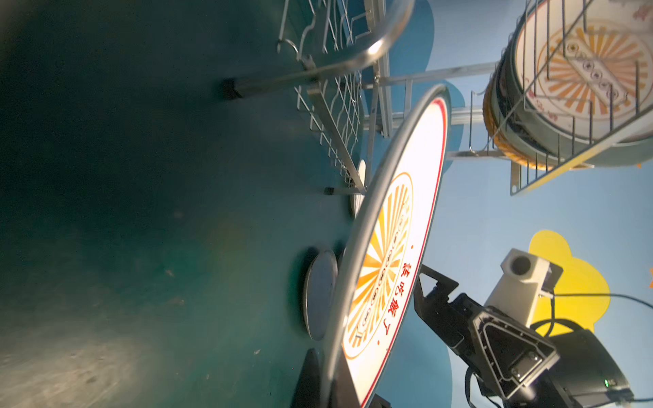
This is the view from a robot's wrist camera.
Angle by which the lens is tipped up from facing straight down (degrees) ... 71
